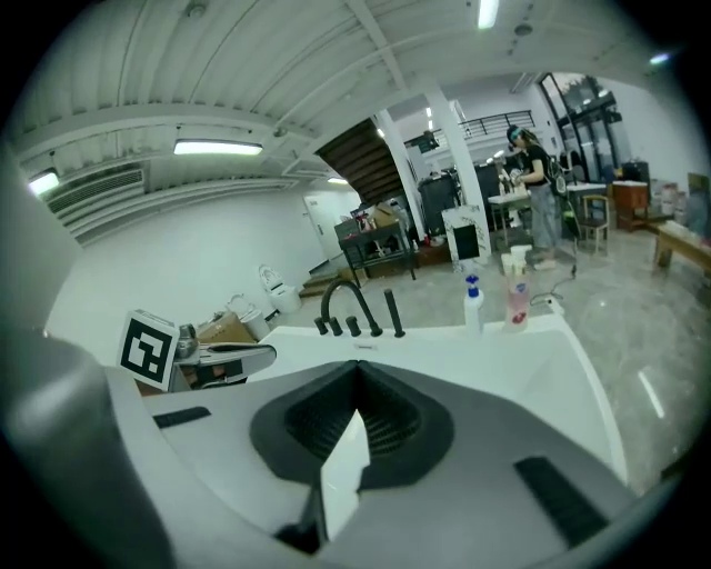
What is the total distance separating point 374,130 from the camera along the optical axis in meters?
2.477

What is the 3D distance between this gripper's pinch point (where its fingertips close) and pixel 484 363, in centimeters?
59.3

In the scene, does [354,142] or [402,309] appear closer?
[402,309]

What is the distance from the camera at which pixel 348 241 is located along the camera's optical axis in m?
2.498

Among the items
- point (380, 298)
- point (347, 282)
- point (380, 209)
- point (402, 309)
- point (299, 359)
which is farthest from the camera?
point (380, 209)

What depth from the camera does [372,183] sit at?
3.855 m

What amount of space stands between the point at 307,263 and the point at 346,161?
2523 mm

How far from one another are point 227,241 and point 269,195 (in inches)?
61.17

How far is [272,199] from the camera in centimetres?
335.4

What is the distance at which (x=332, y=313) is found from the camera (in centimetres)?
230.1

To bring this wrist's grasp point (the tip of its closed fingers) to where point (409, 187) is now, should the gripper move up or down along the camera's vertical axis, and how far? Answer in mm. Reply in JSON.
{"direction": "up", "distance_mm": 1589}

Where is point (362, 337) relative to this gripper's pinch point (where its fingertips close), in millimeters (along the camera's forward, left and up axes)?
(574, -29, -180)

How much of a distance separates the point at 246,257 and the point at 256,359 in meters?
3.224

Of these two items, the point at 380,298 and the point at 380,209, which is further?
the point at 380,209

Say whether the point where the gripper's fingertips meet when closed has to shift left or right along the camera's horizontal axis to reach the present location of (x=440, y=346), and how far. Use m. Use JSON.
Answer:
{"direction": "right", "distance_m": 0.288}

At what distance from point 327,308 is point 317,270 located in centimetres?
396.1

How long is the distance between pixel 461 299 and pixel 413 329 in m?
1.230

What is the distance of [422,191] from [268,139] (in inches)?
102.88

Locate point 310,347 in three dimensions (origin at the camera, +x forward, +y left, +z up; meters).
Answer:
(0.849, 0.254, -0.353)

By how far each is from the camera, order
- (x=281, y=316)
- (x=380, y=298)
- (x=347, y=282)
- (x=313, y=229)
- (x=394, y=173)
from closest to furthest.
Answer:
(x=347, y=282), (x=380, y=298), (x=281, y=316), (x=394, y=173), (x=313, y=229)

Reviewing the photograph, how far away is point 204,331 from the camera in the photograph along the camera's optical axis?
150.3 cm

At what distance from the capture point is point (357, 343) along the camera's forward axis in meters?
0.681

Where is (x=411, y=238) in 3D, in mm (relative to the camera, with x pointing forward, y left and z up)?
(2843, -959, 772)

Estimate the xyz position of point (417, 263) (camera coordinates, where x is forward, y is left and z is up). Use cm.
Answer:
(264.1, -97.5, 29.3)

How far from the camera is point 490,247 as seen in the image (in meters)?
2.079

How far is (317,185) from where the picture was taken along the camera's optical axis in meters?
4.781

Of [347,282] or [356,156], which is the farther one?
[356,156]
